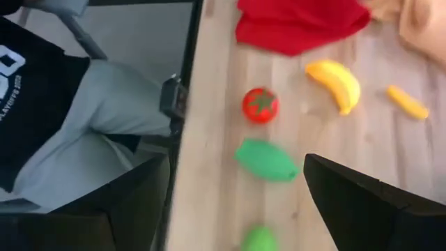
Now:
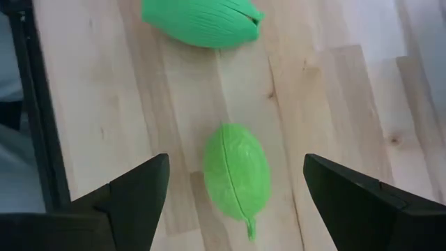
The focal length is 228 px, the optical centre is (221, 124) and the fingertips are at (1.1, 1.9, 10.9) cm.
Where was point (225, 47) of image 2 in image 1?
[272, 180]
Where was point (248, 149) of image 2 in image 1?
[268, 248]
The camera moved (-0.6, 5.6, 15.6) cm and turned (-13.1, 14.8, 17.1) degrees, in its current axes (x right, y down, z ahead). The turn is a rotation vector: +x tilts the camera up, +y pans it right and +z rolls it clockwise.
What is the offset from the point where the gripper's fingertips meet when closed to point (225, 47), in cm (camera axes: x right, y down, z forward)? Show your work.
Same point in image 1: (272, 180)
Lens distortion: small
Corrected for the turn = (272, 180) rotated by (13.1, -14.8, -17.1) degrees = (218, 119)
Disparity in y = 119 - 47 = 72 px
Pixels from centre = 119 - 124 = -5 px
Depth = (focal length * move down - pixels from centre * move ahead) / disparity = (228 * 5.6 - (-5) * 15.6) / 72 = (1276.8 - (-78)) / 72 = 1354.8 / 72 = 18.8 cm
Right of the camera = (x - centre x) * depth / focal length = (225 - 221) * 18.8 / 228 = 0.3 cm
Down from the camera = (y - centre y) * depth / focal length = (47 - 124) * 18.8 / 228 = -6.3 cm
Offset = (right, down, depth) - fingertips = (0.3, -6.3, 18.8) - (1.1, 1.9, 10.9) = (-0.8, -8.2, 7.9) cm
Would closing now pinch that exact spot? no
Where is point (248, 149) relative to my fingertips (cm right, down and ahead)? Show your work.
Same point in image 1: (268, 248)
Lens distortion: small, but the shift is too small to rely on once the turn is undone
Depth: about 15.7 cm
Right of the camera = (x - centre x) * depth / focal length = (248 - 221) * 15.7 / 228 = 1.9 cm
Down from the camera = (y - centre y) * depth / focal length = (149 - 124) * 15.7 / 228 = 1.7 cm
Offset = (right, down, depth) - fingertips = (1.9, 1.7, 15.7) - (1.1, 1.9, 10.9) = (0.8, -0.2, 4.8) cm
Would closing now pinch that exact spot? no
